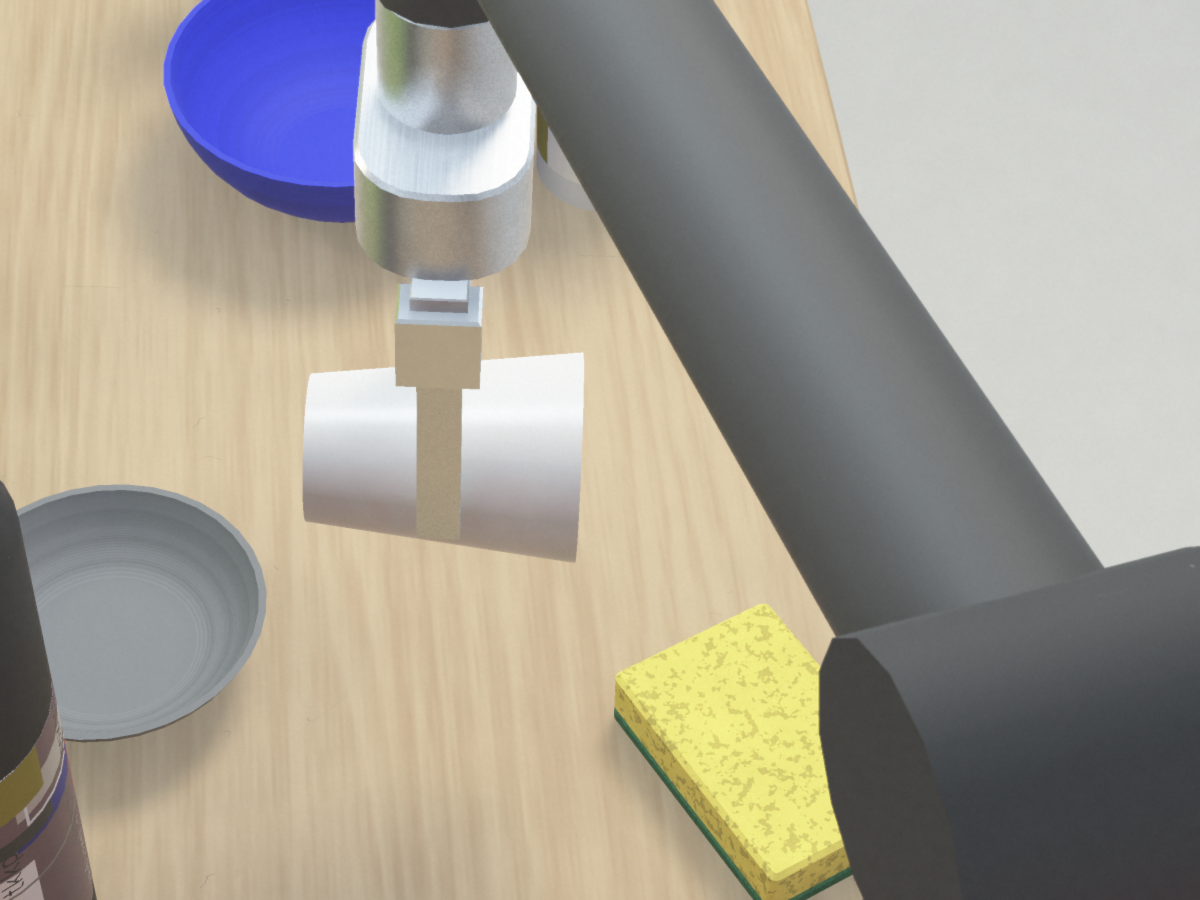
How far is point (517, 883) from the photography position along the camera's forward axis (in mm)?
1020

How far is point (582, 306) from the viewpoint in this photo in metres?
1.220

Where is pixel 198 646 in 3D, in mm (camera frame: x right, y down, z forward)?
(-157, 77, 1084)

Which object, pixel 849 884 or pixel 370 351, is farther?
pixel 370 351

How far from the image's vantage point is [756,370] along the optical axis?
52.7 centimetres

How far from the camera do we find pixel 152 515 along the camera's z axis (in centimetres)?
110.8

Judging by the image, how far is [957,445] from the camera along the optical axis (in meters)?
0.494

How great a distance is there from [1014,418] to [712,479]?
100.9cm

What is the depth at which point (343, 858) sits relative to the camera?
40.39 inches

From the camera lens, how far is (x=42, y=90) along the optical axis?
1307 millimetres

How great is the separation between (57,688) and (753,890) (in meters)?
0.280

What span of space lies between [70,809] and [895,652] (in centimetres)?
52.9

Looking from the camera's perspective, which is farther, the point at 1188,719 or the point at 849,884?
the point at 849,884

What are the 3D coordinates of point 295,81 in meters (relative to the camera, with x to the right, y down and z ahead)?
(-0.143, -0.173, 1.299)

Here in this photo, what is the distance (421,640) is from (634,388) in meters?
0.162

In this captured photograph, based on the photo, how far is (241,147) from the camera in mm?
1269

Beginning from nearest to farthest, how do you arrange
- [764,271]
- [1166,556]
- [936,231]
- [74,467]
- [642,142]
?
1. [1166,556]
2. [764,271]
3. [642,142]
4. [74,467]
5. [936,231]
